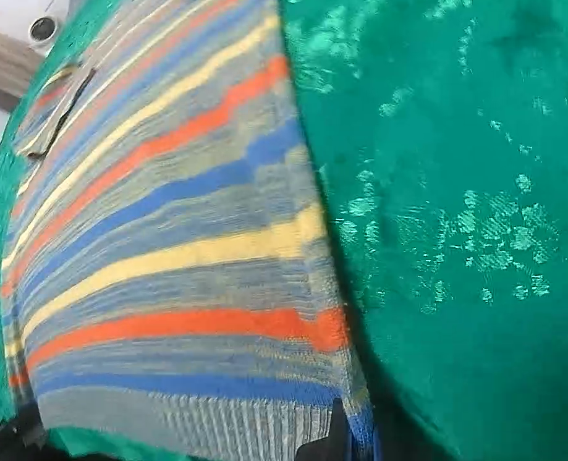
the spot at x=417, y=452 vs the spot at x=62, y=266 farther: the spot at x=62, y=266
the spot at x=397, y=129 distance to camera: 0.091 meters
viewer distance to the spot at x=94, y=282: 0.146 meters
range to the spot at x=470, y=414: 0.072 meters
the spot at x=426, y=341 depth estimate: 0.080 meters
estimated depth of the spot at x=135, y=50: 0.216 meters
